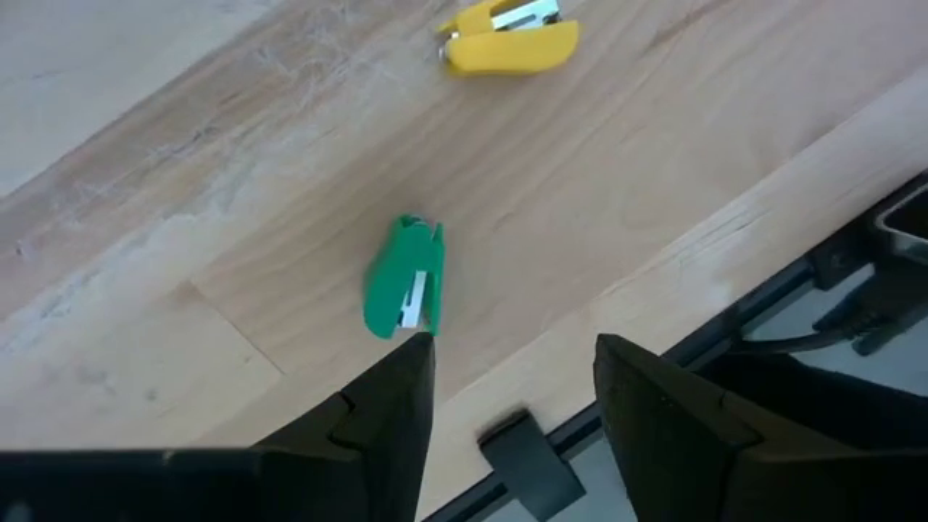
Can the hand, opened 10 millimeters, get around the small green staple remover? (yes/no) no
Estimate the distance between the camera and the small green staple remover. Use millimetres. It's 155 millimeters away.
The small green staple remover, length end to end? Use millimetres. I'd say 38 millimeters.
